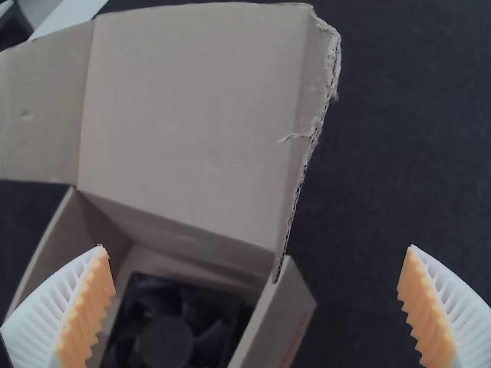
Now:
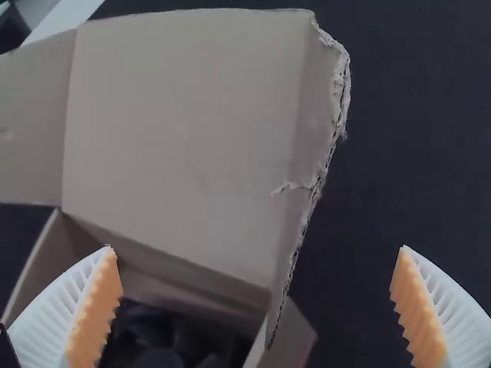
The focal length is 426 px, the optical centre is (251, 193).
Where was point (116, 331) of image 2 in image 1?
[128, 303]
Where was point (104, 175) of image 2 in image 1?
[120, 153]
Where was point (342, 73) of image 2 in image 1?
[334, 49]
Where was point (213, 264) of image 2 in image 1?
[222, 230]
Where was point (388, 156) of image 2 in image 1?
[382, 140]
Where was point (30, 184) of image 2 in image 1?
[48, 162]
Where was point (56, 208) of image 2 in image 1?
[71, 186]
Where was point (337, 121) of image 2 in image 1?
[330, 85]
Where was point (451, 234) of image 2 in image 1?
[441, 211]
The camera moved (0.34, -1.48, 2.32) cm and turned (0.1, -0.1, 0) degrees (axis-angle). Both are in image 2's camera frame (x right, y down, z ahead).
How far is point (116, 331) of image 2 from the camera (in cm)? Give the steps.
Match in image 1: (128, 303)
Lens distortion: too large to triangulate
Depth by eye ≈ 26.9 cm
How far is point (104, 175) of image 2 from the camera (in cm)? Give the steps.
Match in image 1: (120, 153)
Lens distortion: too large to triangulate
Depth by eye ≈ 23.8 cm
